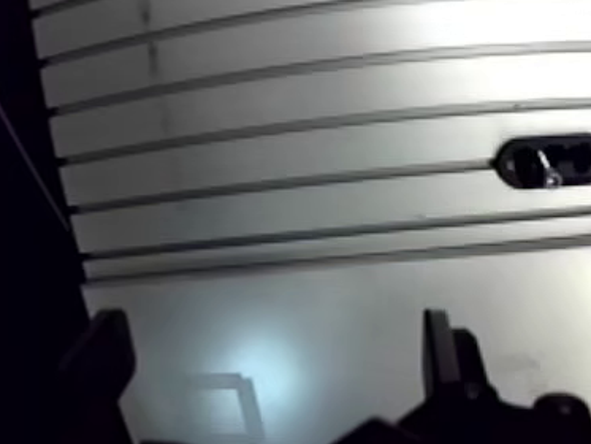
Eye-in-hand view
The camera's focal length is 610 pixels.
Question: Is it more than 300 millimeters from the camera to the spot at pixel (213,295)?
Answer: Yes

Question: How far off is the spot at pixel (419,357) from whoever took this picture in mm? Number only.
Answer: 565

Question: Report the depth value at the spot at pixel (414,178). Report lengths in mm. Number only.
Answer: 524

